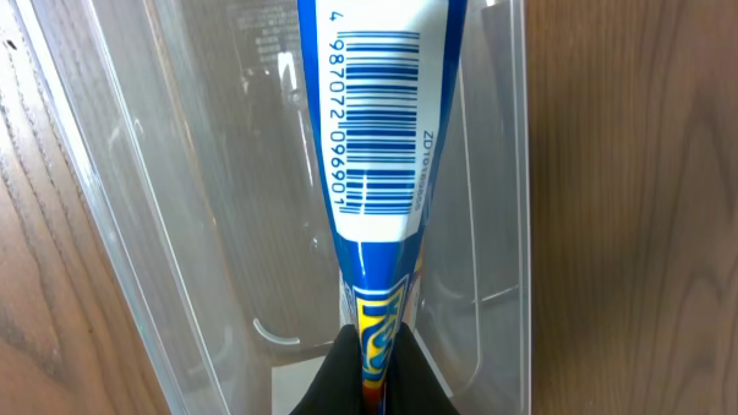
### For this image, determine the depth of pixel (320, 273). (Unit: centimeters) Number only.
23.7

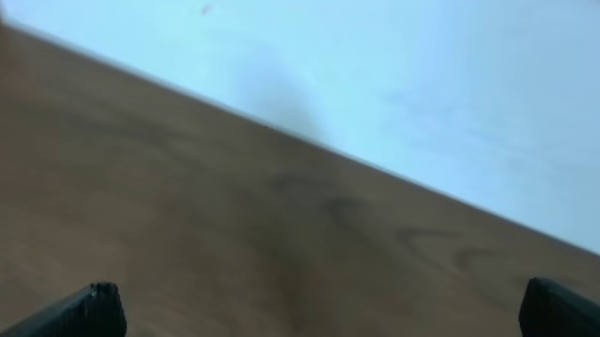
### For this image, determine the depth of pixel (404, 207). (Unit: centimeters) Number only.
63.7

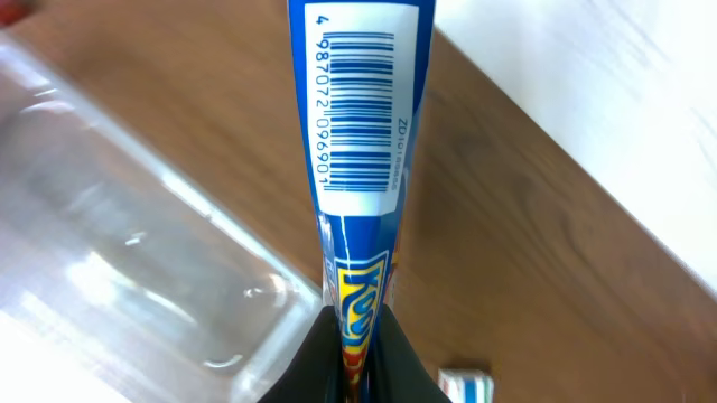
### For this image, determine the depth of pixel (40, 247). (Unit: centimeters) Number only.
30.7

